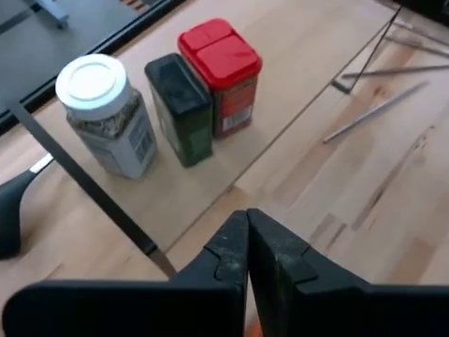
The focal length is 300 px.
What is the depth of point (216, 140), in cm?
29.4
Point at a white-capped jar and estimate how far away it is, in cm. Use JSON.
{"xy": [100, 111], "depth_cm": 19.0}
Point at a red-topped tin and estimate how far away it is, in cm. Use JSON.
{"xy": [220, 70], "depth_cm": 22.5}
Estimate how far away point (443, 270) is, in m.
0.38
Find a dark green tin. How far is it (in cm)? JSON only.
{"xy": [180, 108], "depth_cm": 21.7}
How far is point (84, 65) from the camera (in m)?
0.20
